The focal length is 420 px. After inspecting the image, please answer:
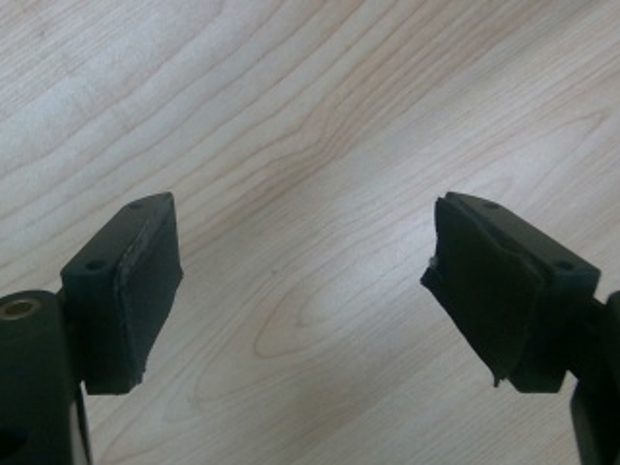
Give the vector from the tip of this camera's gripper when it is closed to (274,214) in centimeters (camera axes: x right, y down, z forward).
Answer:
(-1.1, -0.3, 5.8)

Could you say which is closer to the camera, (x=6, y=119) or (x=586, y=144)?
(x=6, y=119)

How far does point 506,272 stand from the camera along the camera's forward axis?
3.28 inches

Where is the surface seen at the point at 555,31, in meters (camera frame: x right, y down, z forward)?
(0.099, -0.081, 0.177)

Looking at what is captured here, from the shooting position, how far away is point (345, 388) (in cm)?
17.4

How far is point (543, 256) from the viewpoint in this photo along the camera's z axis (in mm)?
78

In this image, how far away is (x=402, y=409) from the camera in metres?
0.177

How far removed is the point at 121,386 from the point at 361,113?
0.131 metres

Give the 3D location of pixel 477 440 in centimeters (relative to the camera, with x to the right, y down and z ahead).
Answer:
(7.1, 8.8, 18.3)

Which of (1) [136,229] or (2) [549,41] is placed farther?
(2) [549,41]

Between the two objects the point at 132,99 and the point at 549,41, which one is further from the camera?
the point at 549,41

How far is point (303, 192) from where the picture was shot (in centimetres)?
16.7

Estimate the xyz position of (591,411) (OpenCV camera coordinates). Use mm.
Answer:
(45, 29, 70)

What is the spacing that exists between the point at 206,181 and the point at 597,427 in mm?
136

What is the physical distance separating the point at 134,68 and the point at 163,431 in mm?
143

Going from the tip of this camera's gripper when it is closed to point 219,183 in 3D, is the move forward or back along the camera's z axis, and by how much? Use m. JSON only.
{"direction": "forward", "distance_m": 0.055}

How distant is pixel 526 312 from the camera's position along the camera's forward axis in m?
0.078

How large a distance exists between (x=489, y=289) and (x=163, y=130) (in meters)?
0.127

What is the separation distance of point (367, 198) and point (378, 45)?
0.198 ft

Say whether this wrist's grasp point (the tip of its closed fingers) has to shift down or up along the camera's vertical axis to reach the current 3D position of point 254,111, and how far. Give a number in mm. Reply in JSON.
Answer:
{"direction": "up", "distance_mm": 43}

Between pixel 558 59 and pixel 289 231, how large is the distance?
13.0 cm

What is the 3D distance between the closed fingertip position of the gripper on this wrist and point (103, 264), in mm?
50

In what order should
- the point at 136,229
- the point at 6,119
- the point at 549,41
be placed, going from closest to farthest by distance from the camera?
the point at 136,229 < the point at 6,119 < the point at 549,41

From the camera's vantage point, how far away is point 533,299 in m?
0.076

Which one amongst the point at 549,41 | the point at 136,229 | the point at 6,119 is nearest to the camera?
the point at 136,229

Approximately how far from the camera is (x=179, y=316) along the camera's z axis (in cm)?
16.3

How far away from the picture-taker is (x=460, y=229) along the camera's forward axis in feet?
0.329
